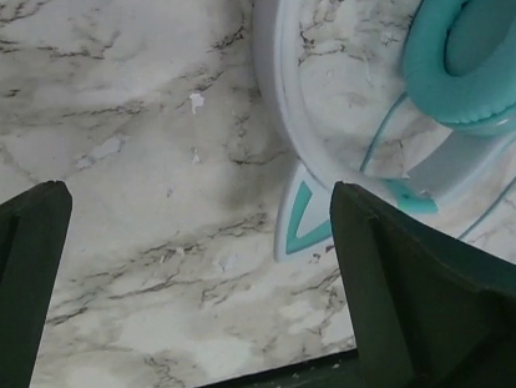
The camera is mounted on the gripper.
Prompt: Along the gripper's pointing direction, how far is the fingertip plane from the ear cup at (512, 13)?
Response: For the fingertips to be even with the ear cup at (512, 13), the arm must advance 84 mm.

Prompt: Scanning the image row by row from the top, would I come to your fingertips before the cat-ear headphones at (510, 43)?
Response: Nope.

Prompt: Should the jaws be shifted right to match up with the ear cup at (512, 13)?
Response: Yep

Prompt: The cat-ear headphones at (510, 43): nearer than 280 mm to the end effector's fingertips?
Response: Yep

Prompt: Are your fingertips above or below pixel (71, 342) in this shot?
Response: The fingertips appear above pixel (71, 342) in the shot.

